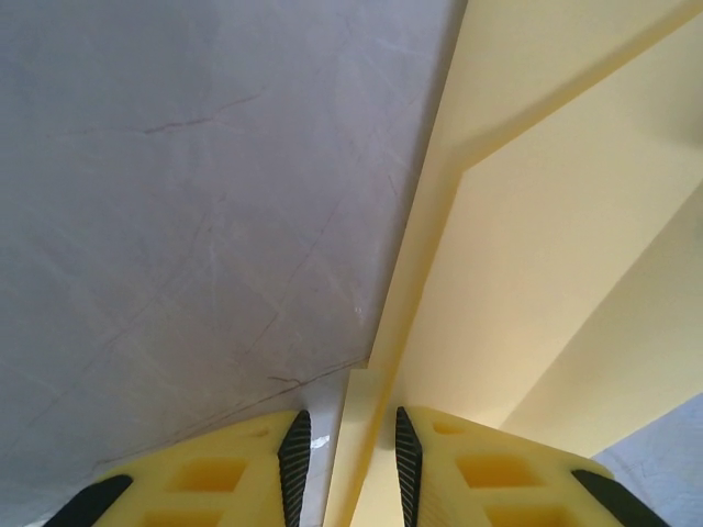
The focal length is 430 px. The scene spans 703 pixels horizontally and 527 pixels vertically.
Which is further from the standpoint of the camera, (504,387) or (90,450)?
(504,387)

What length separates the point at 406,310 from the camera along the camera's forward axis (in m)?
0.092

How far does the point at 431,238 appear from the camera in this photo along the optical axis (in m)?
0.088

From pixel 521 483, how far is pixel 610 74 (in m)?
0.086

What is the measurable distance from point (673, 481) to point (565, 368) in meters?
0.175

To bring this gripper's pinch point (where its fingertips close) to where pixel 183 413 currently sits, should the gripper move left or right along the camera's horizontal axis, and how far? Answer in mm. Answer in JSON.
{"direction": "left", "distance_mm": 30}

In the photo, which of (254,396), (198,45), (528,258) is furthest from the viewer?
(528,258)

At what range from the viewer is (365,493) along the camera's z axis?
11.0 centimetres

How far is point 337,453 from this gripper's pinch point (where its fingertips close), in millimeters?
12

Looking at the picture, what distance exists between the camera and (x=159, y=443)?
78 millimetres

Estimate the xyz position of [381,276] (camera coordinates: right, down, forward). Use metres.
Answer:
(0.007, 0.002, 0.087)

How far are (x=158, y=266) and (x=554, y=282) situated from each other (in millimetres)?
96

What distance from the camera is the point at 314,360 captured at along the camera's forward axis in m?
0.087

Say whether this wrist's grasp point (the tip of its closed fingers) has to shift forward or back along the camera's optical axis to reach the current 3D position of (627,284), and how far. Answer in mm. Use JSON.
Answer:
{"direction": "forward", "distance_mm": 38}

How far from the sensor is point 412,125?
7.7cm

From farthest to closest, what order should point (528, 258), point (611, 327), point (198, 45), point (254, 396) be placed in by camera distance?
point (611, 327)
point (528, 258)
point (254, 396)
point (198, 45)

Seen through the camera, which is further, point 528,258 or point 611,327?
point 611,327

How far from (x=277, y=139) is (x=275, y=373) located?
1.73 inches

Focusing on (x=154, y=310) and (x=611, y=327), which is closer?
(x=154, y=310)

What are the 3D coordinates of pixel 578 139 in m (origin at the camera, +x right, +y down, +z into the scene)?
(0.053, -0.028, 0.097)

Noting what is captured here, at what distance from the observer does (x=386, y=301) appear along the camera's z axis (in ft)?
0.294

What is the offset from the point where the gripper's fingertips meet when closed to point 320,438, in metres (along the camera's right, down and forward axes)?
(-0.006, 0.004, 0.003)

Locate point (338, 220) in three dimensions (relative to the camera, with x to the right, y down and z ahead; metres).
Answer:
(-0.001, -0.008, 0.078)

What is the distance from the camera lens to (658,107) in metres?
0.107

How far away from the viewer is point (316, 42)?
6.5cm
